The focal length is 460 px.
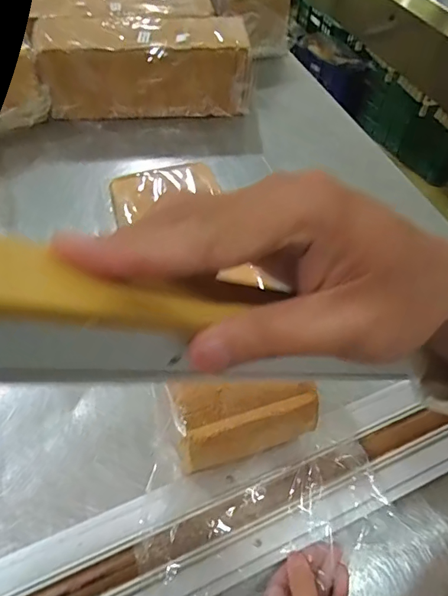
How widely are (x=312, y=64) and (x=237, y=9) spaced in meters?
1.653

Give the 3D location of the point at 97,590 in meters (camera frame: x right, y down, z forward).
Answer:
(-0.104, 0.243, 0.377)

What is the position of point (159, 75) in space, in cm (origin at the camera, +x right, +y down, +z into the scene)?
(-11.2, -38.4, 78.7)

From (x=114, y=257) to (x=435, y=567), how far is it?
0.463 meters

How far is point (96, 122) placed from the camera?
836mm

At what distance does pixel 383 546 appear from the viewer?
1.436 feet

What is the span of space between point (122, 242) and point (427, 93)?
171.6 cm

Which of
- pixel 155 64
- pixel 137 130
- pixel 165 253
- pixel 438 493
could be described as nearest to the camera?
pixel 165 253

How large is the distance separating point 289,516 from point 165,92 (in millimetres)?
708

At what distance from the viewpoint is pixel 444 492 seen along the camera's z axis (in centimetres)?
46.1

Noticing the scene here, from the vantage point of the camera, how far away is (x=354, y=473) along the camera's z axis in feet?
1.421

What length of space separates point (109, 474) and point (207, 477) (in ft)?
0.339

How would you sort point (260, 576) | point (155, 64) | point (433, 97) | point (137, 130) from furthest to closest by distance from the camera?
point (433, 97), point (137, 130), point (155, 64), point (260, 576)

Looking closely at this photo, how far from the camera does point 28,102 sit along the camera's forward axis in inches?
30.76

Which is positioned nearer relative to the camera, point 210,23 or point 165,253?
point 165,253

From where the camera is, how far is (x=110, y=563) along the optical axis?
391 millimetres

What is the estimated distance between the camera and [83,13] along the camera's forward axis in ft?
2.763

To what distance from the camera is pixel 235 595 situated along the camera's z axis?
0.377m

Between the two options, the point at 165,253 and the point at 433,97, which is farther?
the point at 433,97

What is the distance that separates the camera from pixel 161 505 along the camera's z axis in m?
0.416

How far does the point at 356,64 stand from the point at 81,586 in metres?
2.512

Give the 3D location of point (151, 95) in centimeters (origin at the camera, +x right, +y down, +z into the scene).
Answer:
(-12.9, -36.1, 81.2)

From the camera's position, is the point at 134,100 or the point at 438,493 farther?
the point at 134,100
